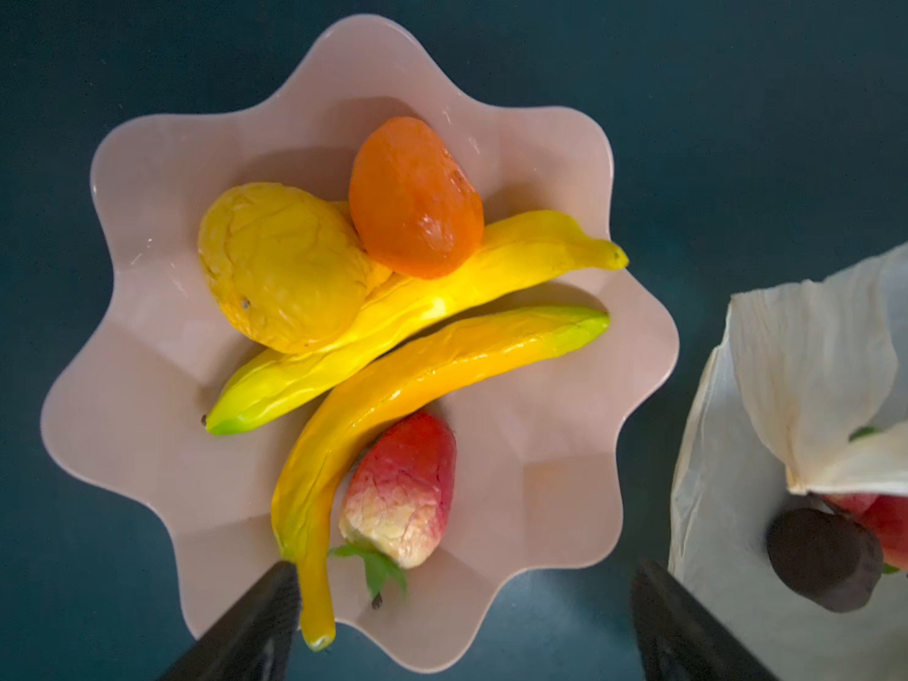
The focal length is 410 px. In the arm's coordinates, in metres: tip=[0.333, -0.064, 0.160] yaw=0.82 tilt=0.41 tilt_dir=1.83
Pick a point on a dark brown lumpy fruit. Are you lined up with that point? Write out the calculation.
Dark brown lumpy fruit: at (824, 553)
Where the gripper would land: (416, 442)
Error right in the picture ≈ 0.269 m
Error up in the picture ≈ -0.094 m
Picture right, in the arm's axes = (cos(yaw), sin(yaw)) = (cos(0.82), sin(0.82)) = (0.682, 0.731)
Picture up, in the arm's axes = (-sin(yaw), cos(yaw)) = (-0.731, 0.682)
Move = error right · picture right + error up · picture up = 0.269 · (0.682, 0.731) + (-0.094) · (-0.731, 0.682) = (0.252, 0.133) m
Goal = tip + move = (0.333, -0.064) + (0.252, 0.133) = (0.585, 0.069) m
Distance to move = √(0.252² + 0.133²) = 0.285 m
Lined up (within 0.02 m)? 0.285 ≥ 0.02, so no
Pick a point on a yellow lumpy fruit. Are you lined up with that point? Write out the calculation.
Yellow lumpy fruit: at (292, 274)
Where the gripper would land: (416, 442)
Error right in the picture ≈ -0.046 m
Error up in the picture ≈ 0.072 m
Picture right, in the arm's axes = (cos(yaw), sin(yaw)) = (cos(0.82), sin(0.82)) = (0.682, 0.731)
Picture up, in the arm's axes = (-sin(yaw), cos(yaw)) = (-0.731, 0.682)
Move = error right · picture right + error up · picture up = -0.046 · (0.682, 0.731) + 0.072 · (-0.731, 0.682) = (-0.084, 0.015) m
Goal = tip + move = (0.333, -0.064) + (-0.084, 0.015) = (0.249, -0.049) m
Distance to move = √((-0.084)² + 0.015²) = 0.085 m
Lined up (within 0.02 m)? 0.085 ≥ 0.02, so no
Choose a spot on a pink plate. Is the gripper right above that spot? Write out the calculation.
Pink plate: at (538, 420)
Where the gripper would land: (416, 442)
Error right in the picture ≈ 0.069 m
Error up in the picture ≈ 0.002 m
Picture right, in the arm's axes = (cos(yaw), sin(yaw)) = (cos(0.82), sin(0.82)) = (0.682, 0.731)
Picture up, in the arm's axes = (-sin(yaw), cos(yaw)) = (-0.731, 0.682)
Move = error right · picture right + error up · picture up = 0.069 · (0.682, 0.731) + 0.002 · (-0.731, 0.682) = (0.046, 0.052) m
Goal = tip + move = (0.333, -0.064) + (0.046, 0.052) = (0.379, -0.012) m
Distance to move = √(0.046² + 0.052²) = 0.069 m
Lined up (within 0.02 m)? 0.069 ≥ 0.02, so no
